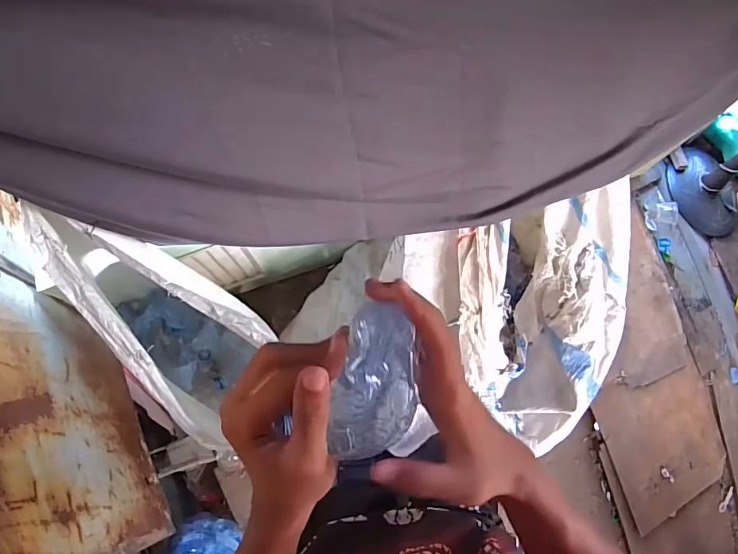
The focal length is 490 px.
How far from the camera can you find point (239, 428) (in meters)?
0.264

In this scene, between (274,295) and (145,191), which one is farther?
(274,295)

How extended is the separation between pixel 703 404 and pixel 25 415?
2002 mm

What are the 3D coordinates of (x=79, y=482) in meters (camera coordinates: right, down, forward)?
(-0.583, 0.409, 0.797)

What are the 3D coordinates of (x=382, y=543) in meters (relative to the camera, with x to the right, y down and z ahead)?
(0.018, 0.272, 0.450)

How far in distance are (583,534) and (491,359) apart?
752 mm

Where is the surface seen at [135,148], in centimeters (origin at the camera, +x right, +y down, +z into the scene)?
(-26.0, -14.9, 49.3)

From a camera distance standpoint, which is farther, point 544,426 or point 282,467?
point 544,426

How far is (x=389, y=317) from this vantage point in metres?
0.278

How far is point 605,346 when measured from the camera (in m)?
1.273

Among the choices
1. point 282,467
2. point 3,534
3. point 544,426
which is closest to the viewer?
point 282,467

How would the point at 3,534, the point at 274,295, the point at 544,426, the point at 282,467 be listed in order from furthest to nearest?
the point at 274,295, the point at 544,426, the point at 3,534, the point at 282,467

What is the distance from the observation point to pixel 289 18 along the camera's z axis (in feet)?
1.443

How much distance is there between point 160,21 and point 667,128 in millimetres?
971

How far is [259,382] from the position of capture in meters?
0.278

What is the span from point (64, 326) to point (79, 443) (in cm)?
28.7

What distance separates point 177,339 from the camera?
1.160m

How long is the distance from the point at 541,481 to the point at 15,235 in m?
1.078

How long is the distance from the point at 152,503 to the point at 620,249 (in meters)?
1.339

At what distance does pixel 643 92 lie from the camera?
2.446ft

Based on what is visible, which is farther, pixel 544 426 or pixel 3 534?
pixel 544 426

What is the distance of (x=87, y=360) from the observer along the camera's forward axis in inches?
42.96

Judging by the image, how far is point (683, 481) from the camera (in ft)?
4.379
